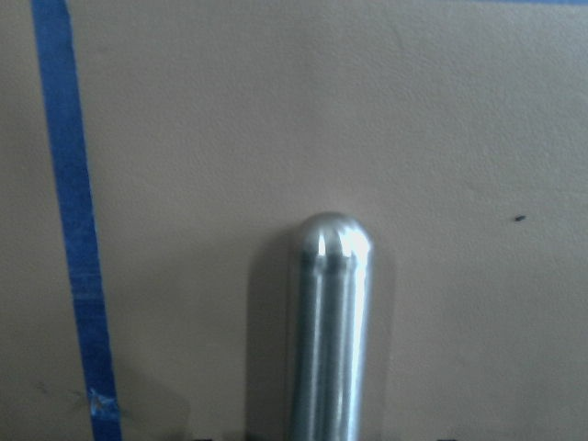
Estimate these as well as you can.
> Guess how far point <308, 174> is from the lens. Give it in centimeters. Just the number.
12.8
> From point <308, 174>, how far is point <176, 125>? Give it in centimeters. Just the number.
4.0
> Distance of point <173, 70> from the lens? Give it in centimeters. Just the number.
11.8
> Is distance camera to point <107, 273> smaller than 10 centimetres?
No.
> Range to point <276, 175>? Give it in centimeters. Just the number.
12.8
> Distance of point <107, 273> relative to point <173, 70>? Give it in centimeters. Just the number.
6.5
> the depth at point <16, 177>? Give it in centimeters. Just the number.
12.3
